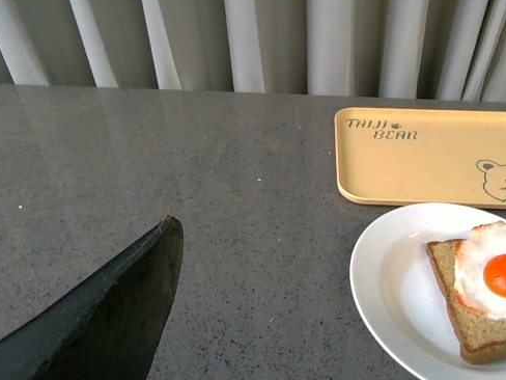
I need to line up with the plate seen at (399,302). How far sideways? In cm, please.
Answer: 7.3 right
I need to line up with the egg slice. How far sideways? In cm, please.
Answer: 13.3 right
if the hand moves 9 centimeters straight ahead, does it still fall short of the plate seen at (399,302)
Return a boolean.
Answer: true
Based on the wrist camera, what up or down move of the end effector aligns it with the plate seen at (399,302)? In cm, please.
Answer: 23.7 down
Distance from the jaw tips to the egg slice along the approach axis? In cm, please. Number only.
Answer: 15.1
